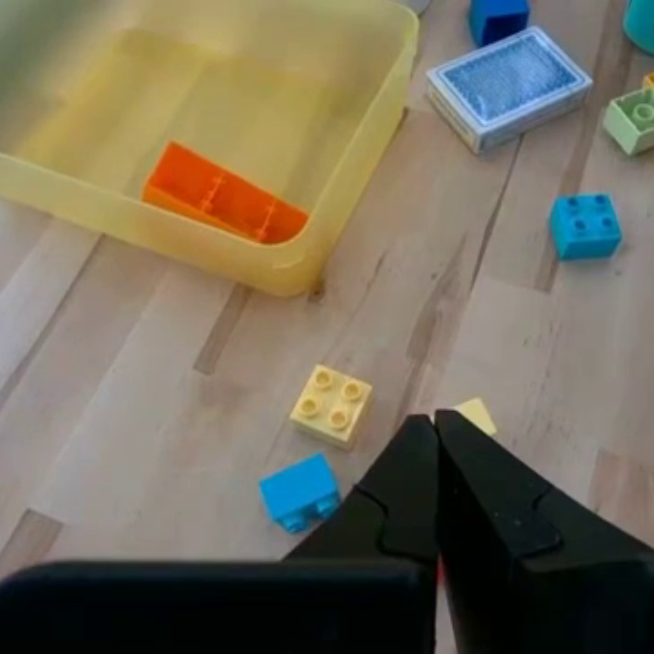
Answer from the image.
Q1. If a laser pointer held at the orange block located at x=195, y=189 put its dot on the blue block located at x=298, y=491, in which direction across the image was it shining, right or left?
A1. Right.

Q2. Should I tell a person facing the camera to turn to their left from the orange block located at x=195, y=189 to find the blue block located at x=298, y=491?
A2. Yes.

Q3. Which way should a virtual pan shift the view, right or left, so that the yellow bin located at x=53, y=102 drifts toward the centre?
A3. Left.

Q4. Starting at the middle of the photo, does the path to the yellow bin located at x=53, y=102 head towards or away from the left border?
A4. Towards.

